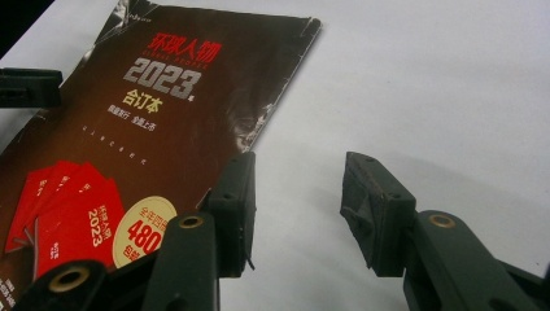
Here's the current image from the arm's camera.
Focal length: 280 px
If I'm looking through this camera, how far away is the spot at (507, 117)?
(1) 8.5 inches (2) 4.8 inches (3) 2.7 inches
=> 2
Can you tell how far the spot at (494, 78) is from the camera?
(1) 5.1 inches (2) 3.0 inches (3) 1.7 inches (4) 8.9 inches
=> 1
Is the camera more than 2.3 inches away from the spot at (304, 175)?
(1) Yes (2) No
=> 1
